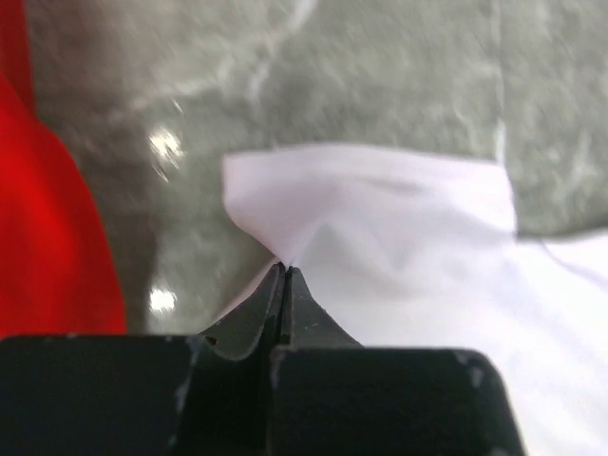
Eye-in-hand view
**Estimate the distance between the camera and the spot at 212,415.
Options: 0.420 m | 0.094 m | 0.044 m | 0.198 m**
0.044 m

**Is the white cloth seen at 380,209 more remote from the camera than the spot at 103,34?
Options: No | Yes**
Yes

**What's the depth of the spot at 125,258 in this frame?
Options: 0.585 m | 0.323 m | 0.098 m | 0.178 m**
0.178 m

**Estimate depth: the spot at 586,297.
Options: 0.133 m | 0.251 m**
0.251 m

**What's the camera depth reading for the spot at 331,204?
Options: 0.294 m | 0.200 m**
0.200 m

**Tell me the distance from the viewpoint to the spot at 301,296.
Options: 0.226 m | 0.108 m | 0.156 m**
0.108 m

